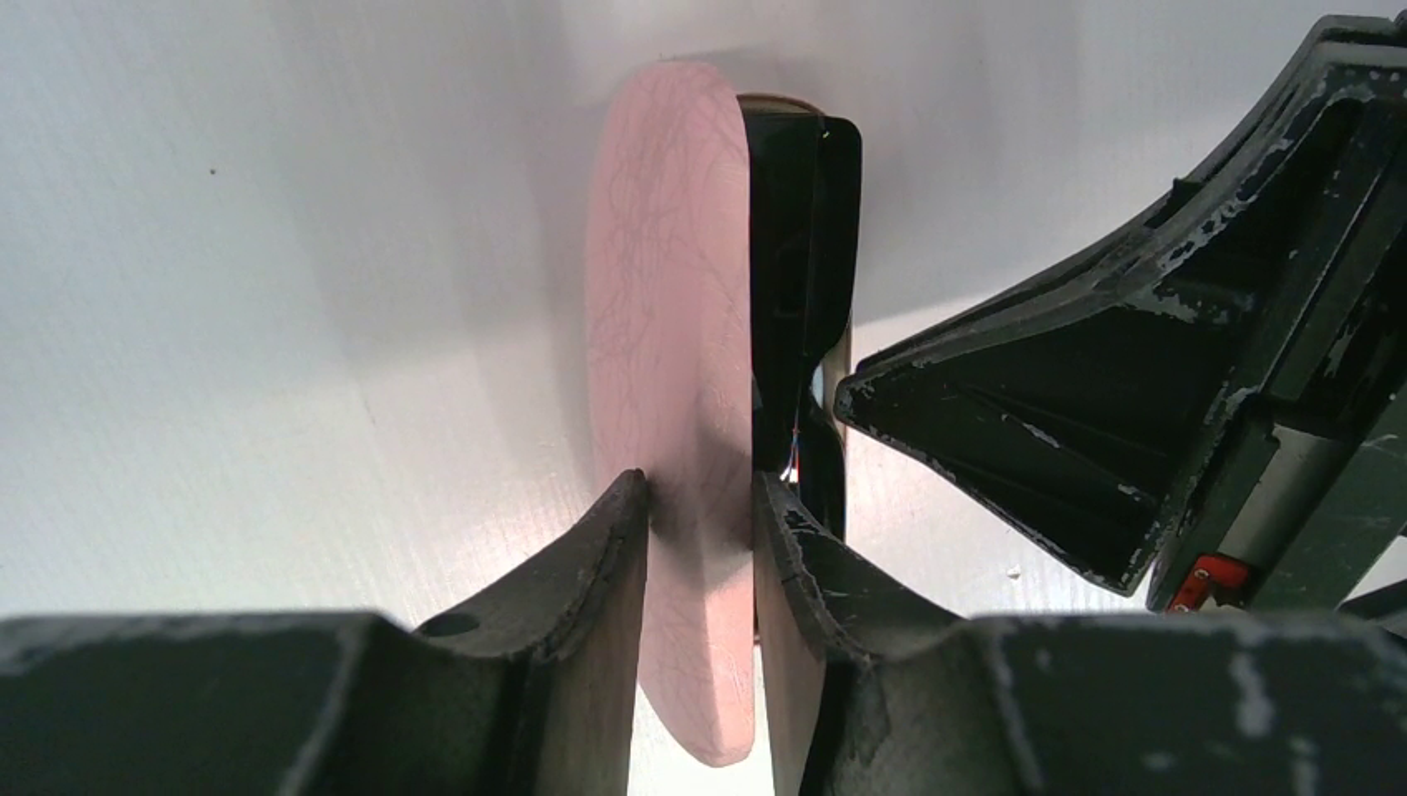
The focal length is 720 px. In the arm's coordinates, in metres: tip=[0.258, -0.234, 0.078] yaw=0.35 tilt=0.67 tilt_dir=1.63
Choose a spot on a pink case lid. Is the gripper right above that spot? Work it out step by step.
Pink case lid: at (664, 299)
Where the gripper would land: (699, 487)
Offset right in the image ≈ -0.008 m
Offset up in the image ≈ 0.039 m
Image right, in the arm's axes = (cos(yaw), sin(yaw)) = (cos(0.35), sin(0.35)) = (0.939, 0.343)
Image up, in the arm's axes = (-sin(yaw), cos(yaw)) = (-0.343, 0.939)
Move = offset right × image right + offset up × image up = -0.008 × (0.939, 0.343) + 0.039 × (-0.343, 0.939) = (-0.021, 0.034) m
Goal = tip + move = (0.258, -0.234) + (-0.021, 0.034) = (0.237, -0.200) m
Distance to move = √((-0.021)² + 0.034²) = 0.040 m
Lined up (within 0.02 m)? 0.040 ≥ 0.02, so no
